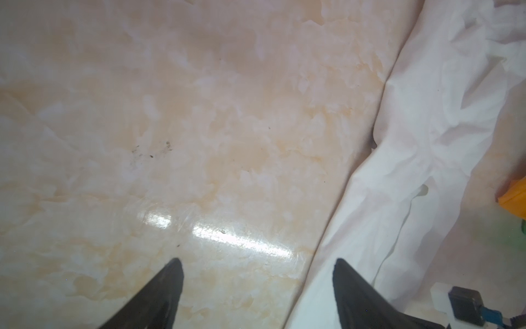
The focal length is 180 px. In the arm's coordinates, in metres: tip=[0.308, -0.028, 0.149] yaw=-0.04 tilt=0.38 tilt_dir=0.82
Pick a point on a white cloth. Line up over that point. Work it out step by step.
White cloth: pixel (461, 62)
Spot straight below the gripper: (225, 186)
Offset right in the picture ~ 0.367 m
Offset up in the picture ~ 0.163 m
Picture right, in the arm's axes = (cos(yaw), sin(yaw)) = (cos(-0.04), sin(-0.04)) = (0.999, -0.040)
Picture up, in the arm's axes = (-sin(yaw), cos(yaw)) = (0.040, 0.999)
Move = offset right * picture right + offset up * picture up = 0.367 * (0.999, -0.040) + 0.163 * (0.040, 0.999) = (0.373, 0.148) m
Goal = tip + move = (0.308, -0.028) + (0.373, 0.148) = (0.681, 0.120) m
Length of the move = sqrt(0.373**2 + 0.148**2) = 0.401 m
Lined up to begin with (within 0.02 m)? 0.401 >= 0.02, so no
